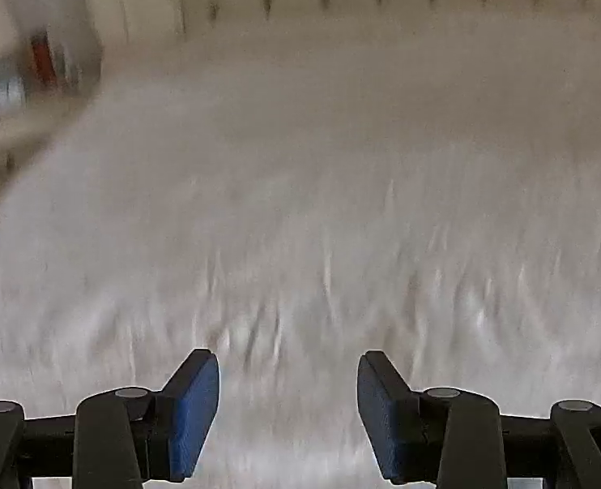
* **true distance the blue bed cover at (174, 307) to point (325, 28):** Not in frame
* **depth at point (55, 32):** 1946 mm
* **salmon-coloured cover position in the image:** Not in view
